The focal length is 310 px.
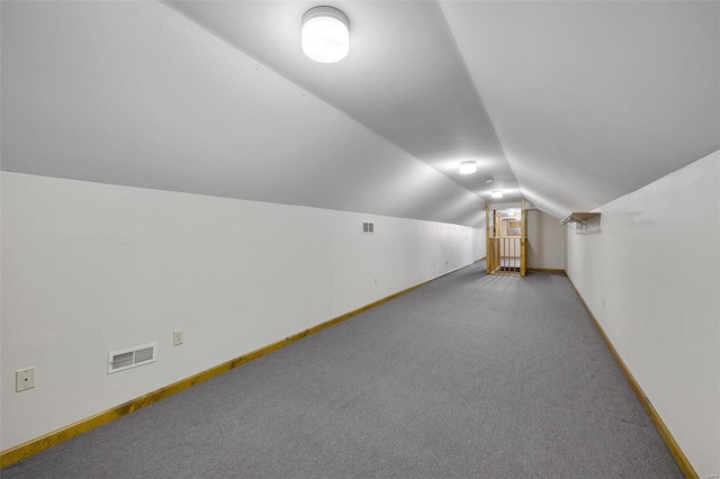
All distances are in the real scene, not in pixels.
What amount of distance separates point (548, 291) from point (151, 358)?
6.66 meters

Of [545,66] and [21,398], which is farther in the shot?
[21,398]

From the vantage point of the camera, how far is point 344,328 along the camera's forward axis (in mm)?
3992

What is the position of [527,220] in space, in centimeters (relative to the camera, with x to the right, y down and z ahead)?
(549, -61, 1008)

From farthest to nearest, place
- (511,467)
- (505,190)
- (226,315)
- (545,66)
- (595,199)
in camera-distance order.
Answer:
(505,190)
(595,199)
(226,315)
(511,467)
(545,66)

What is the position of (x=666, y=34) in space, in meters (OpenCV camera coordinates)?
(0.88, -0.59, 0.88)

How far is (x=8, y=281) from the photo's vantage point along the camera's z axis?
1679mm

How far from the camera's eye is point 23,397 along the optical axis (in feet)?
5.68

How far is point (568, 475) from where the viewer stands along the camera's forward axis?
1.54m

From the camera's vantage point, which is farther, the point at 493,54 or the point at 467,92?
the point at 467,92

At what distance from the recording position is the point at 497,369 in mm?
2742

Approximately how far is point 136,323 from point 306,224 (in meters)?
1.98

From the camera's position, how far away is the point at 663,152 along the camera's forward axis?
5.07 ft

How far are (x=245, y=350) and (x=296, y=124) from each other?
2.16m

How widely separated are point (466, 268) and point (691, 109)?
985 centimetres

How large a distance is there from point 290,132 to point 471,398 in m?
2.45

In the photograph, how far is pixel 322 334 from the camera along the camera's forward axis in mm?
3785

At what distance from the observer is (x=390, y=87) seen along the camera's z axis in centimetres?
207

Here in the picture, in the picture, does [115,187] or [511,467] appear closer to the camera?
[511,467]

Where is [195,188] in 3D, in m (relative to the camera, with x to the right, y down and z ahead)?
(-1.34, -0.42, 2.49)

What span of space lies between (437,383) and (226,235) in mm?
2246

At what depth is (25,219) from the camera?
5.69 ft

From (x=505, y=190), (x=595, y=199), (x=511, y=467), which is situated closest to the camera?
(x=511, y=467)
